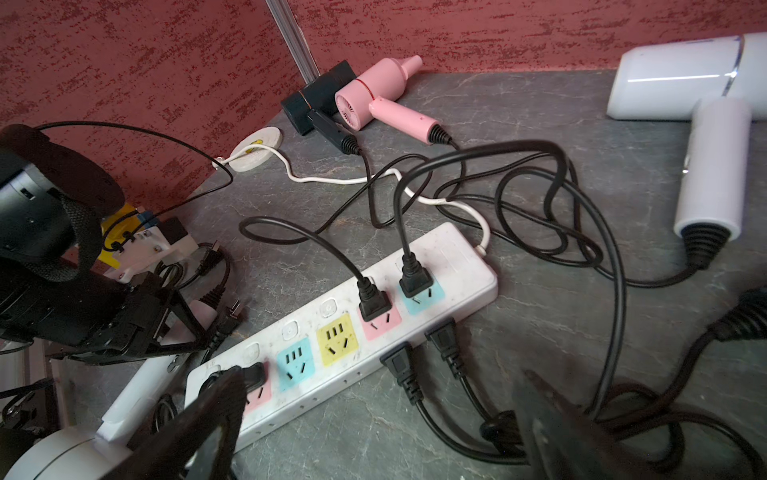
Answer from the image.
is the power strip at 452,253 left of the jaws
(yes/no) no
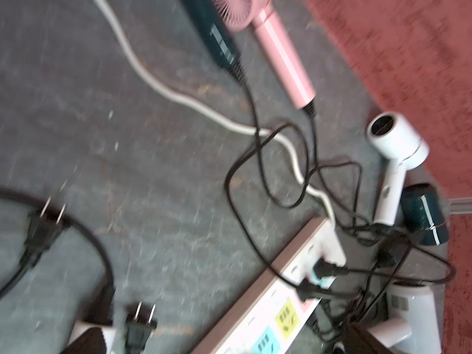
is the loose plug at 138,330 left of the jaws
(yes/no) yes
